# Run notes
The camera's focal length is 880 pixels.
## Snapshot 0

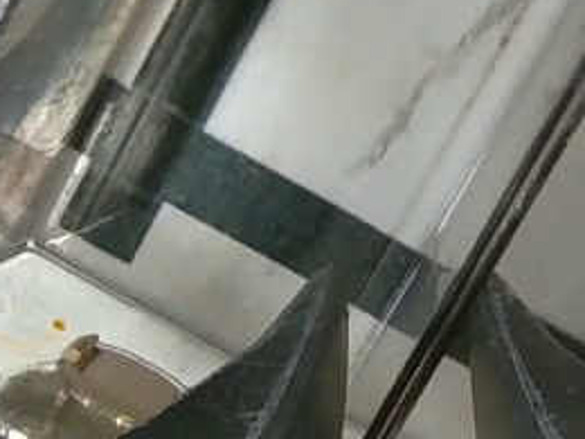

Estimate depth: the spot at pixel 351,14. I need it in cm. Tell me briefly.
Roughly 18.3cm from the viewpoint.

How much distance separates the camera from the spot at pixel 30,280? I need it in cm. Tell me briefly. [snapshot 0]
Roughly 20.1cm.

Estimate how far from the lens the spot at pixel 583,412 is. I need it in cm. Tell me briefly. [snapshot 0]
It's 8.5cm away.

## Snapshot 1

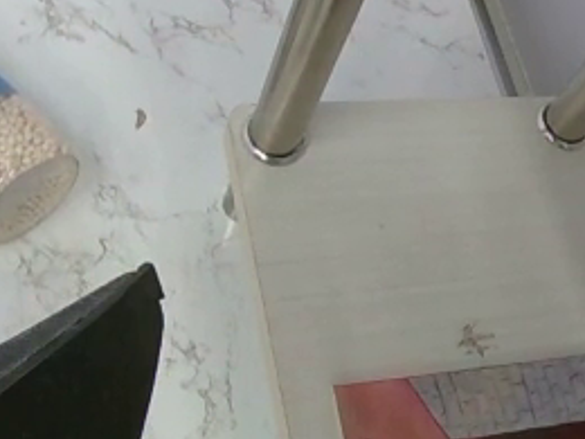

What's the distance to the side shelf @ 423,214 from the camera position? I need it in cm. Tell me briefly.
Roughly 41.0cm.

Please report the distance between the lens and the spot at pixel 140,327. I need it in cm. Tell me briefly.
Its depth is about 14.5cm.

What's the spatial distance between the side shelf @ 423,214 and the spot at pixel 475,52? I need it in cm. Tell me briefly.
Best guess: 19.3cm.

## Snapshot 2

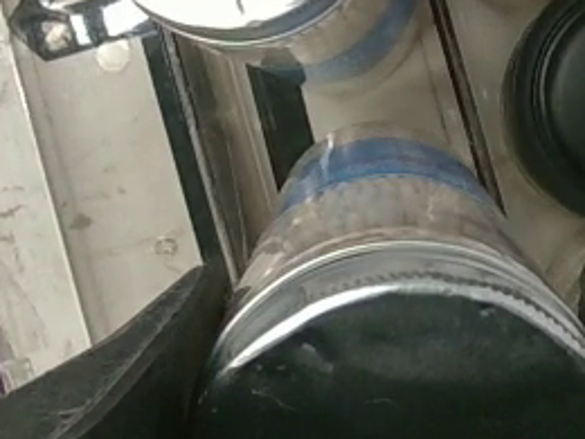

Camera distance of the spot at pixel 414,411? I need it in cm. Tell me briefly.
The depth is 10.6cm.

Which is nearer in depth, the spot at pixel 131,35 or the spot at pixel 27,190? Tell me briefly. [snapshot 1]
The spot at pixel 27,190, by the look of it.

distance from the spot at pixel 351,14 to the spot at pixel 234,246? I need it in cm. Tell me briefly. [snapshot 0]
I'd say 5.6cm.

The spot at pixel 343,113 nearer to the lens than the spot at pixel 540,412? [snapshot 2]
no

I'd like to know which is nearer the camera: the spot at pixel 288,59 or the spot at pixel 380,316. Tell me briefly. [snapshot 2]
The spot at pixel 380,316 is nearer.

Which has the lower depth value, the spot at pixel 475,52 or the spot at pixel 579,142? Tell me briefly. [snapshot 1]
Looks like the spot at pixel 579,142.

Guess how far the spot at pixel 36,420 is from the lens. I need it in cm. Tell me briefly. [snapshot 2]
It's roughly 9.2cm from the lens.

